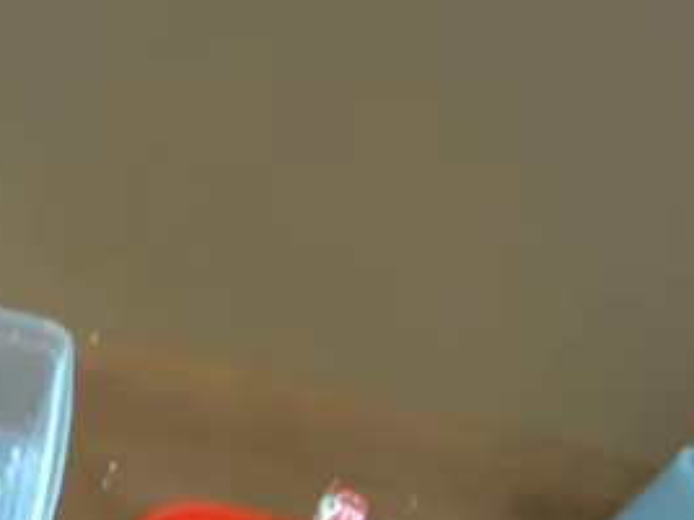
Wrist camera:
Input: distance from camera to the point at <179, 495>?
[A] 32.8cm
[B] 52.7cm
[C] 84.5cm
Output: B
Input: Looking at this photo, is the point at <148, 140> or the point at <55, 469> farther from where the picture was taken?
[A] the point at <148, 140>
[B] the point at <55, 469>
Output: A
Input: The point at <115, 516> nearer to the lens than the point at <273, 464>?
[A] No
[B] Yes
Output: B
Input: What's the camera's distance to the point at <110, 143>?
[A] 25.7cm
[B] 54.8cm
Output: B
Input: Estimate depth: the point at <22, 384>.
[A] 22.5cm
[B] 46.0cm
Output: B
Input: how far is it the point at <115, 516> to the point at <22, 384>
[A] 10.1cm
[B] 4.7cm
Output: A
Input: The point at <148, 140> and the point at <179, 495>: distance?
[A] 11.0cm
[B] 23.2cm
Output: B
